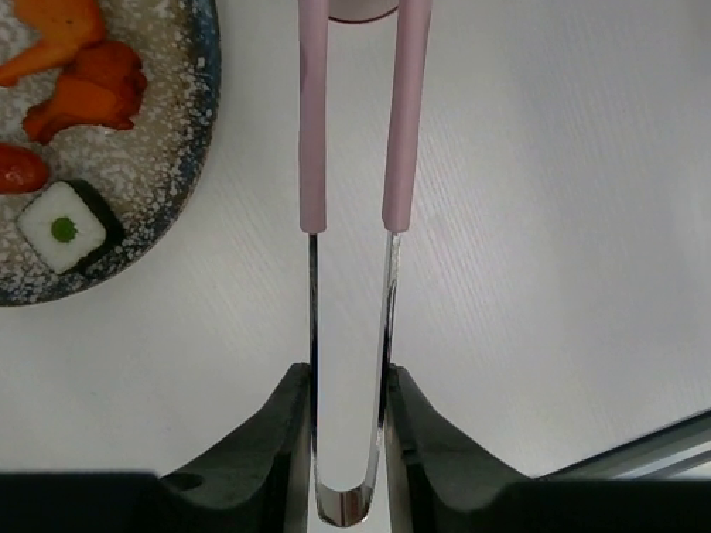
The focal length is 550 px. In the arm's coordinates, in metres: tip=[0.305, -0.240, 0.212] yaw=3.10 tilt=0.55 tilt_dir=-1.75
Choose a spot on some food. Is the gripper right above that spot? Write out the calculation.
Food: at (69, 89)
Going straight down, the gripper lands at: (329, 233)
Offset right in the image ≈ -0.131 m
Offset up in the image ≈ 0.080 m
Image right, in the arm's axes = (cos(yaw), sin(yaw)) = (cos(3.10), sin(3.10)) = (-0.999, 0.042)
Image up, in the arm's axes = (-sin(yaw), cos(yaw)) = (-0.042, -0.999)
Move = offset right × image right + offset up × image up = -0.131 × (-0.999, 0.042) + 0.080 × (-0.042, -0.999) = (0.128, -0.085) m
Goal = tip + move = (0.305, -0.240) + (0.128, -0.085) = (0.433, -0.325) m
Distance to move = √(0.128² + (-0.085)²) = 0.154 m
Lined up (within 0.02 m)? 0.154 ≥ 0.02, so no
